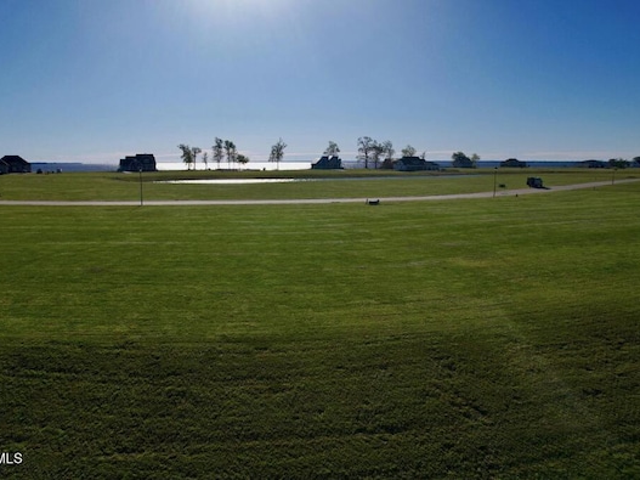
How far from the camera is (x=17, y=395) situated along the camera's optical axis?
807cm

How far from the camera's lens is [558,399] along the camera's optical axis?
28.6 feet

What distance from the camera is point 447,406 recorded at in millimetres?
8406

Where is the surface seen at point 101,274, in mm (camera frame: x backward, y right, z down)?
(-14972, -8071, 1256)

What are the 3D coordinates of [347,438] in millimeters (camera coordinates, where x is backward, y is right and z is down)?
(-7527, 498, 3589)

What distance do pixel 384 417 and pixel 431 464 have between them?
1.18m

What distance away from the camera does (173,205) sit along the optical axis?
3841 cm

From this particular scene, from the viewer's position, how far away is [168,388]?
8.42m

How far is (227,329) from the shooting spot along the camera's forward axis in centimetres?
1061

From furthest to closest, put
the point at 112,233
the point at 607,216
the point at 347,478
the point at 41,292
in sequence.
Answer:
the point at 607,216 → the point at 112,233 → the point at 41,292 → the point at 347,478

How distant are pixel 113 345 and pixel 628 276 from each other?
56.9ft

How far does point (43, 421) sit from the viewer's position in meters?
7.49

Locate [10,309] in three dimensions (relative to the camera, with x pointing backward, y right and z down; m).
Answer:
(-11.39, -8.77, 1.96)

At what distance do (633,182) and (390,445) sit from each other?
85117mm

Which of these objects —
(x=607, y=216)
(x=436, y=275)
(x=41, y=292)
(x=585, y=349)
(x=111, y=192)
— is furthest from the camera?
(x=111, y=192)

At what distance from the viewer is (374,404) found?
8328mm

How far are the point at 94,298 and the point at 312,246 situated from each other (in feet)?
33.8

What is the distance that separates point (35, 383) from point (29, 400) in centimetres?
47

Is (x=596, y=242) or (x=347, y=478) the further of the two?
(x=596, y=242)

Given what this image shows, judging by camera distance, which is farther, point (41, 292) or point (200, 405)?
point (41, 292)

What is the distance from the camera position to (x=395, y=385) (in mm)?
8831

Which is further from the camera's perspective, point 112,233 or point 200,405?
point 112,233

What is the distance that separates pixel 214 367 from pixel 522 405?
6.45m
